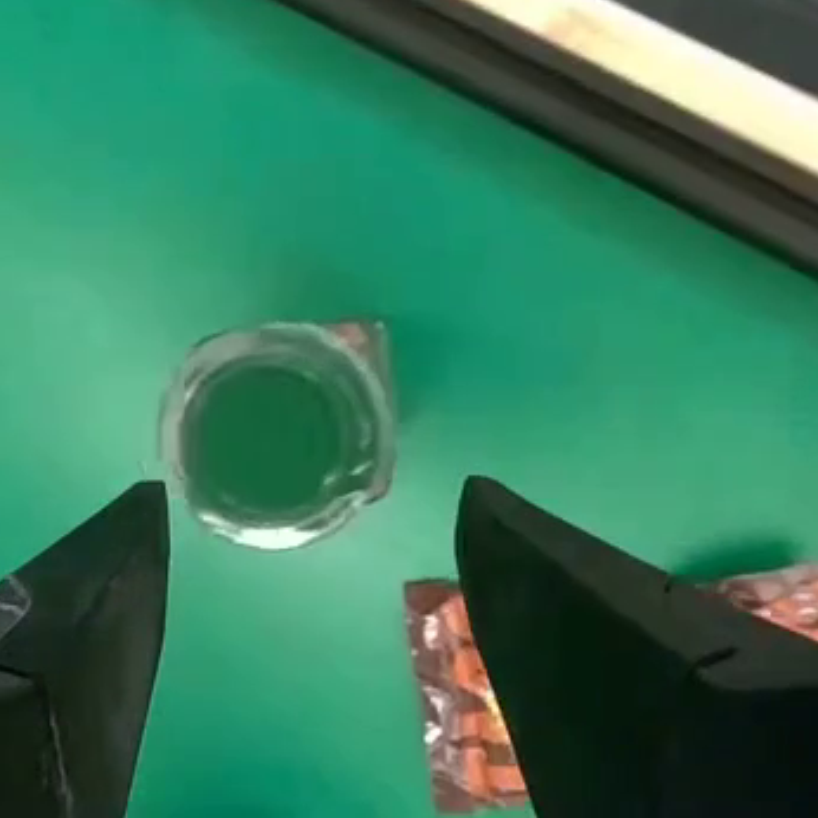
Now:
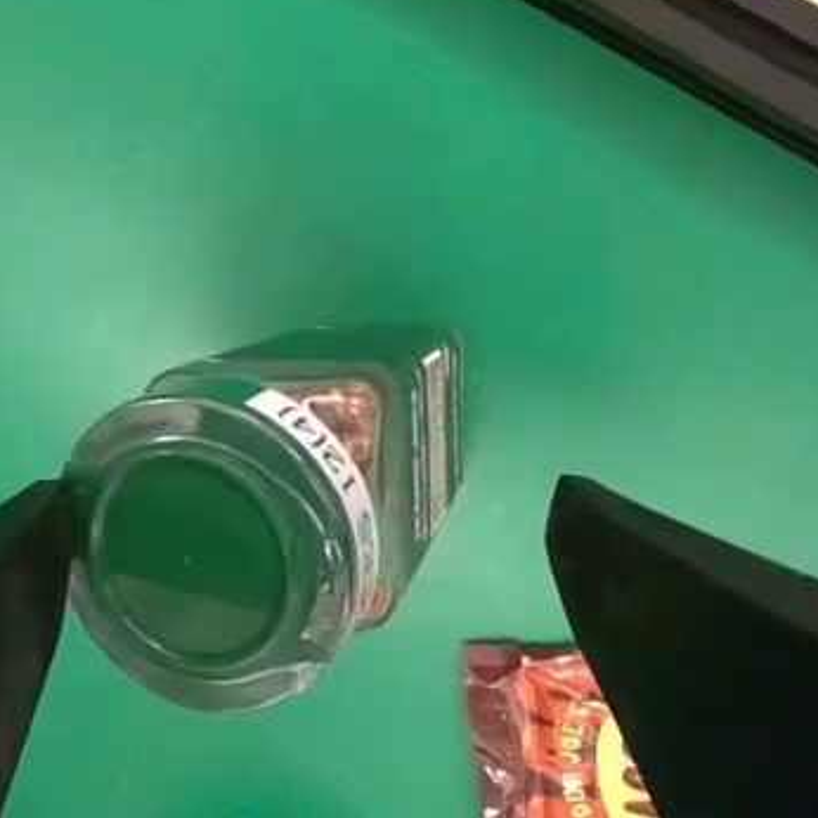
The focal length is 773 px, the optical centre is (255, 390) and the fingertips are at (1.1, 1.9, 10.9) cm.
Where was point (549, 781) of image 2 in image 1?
[477, 697]
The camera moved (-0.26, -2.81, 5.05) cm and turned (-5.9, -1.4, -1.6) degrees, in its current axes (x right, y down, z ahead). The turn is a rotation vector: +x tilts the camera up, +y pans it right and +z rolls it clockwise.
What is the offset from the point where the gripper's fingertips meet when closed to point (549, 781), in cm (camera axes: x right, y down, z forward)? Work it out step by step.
Same point in image 1: (477, 697)
Lens distortion: small
Corrected for the turn = (477, 697) rotated by (5.9, 1.4, 1.6) degrees = (482, 616)
Disparity in y = 616 − 781 = -165 px
Pixels from centre = 616 − 390 = 226 px
Depth = (focal length × move down − pixels from centre × move ahead) ÷ disparity = (773 × (-2.81) − 226 × 5.05) ÷ (-165) = (-2172.13 − 1141.3) ÷ (-165) = -3313.43 ÷ (-165) = 20.1 cm
Right of the camera = (x − centre x) × depth ÷ focal length = (549 − 255) × 20.1 ÷ 773 = 7.6 cm
Down from the camera = (y − centre y) × depth ÷ focal length = (781 − 390) × 20.1 ÷ 773 = 10.2 cm
From the fingertips = (right, down, depth) − fingertips = (7.6, 10.2, 20.1) − (1.1, 1.9, 10.9) = (6.5, 8.3, 9.2) cm
Between the fingers? no
